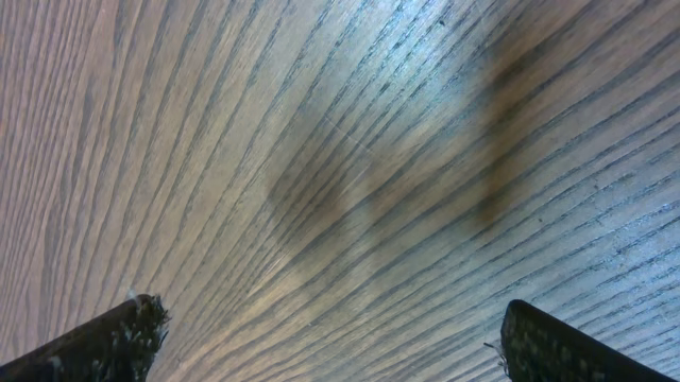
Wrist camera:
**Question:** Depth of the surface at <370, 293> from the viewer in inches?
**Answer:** 6

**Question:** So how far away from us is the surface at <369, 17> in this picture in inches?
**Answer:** 4

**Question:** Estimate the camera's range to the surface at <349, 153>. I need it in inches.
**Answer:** 5

